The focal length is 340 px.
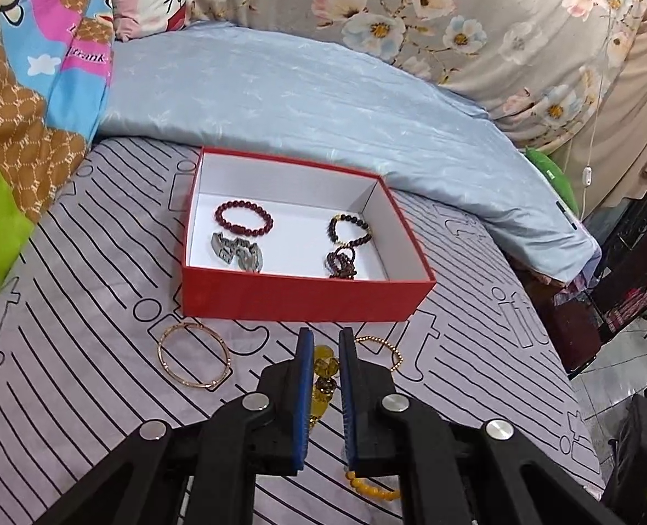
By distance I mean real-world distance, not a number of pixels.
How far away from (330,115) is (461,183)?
285 millimetres

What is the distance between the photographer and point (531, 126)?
3.661ft

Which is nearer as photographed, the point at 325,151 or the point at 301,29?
the point at 325,151

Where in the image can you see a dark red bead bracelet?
[244, 218]

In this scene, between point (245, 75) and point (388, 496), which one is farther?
point (245, 75)

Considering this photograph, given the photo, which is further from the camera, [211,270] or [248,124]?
[248,124]

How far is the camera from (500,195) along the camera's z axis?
2.139ft

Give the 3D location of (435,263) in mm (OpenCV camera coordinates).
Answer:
(151, 3, 442)

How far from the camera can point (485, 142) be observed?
95.7 centimetres

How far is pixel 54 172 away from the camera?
0.328 m

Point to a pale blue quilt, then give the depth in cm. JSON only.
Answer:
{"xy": [325, 96], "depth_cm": 68.8}

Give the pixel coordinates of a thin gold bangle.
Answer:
(194, 359)

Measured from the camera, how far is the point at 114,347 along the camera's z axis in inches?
9.04

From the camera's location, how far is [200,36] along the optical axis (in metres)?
0.787

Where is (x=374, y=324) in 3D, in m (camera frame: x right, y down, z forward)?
(0.052, 0.063, 0.339)

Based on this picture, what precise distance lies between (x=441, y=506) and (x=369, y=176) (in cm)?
41.0

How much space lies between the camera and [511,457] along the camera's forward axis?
5.5 centimetres

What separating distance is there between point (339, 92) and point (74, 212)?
66.1cm

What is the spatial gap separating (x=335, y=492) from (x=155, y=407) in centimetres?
14.9

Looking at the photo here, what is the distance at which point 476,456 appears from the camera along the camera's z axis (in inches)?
2.48
